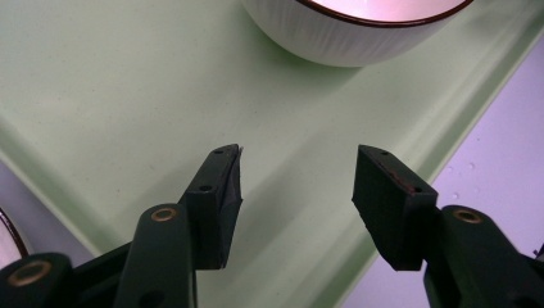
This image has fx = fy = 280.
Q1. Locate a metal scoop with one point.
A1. This image doesn't seem to have a metal scoop in it.

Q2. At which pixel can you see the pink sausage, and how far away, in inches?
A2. I don't see any pink sausage in this image.

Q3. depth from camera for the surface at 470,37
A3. 9.6 inches.

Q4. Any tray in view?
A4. yes

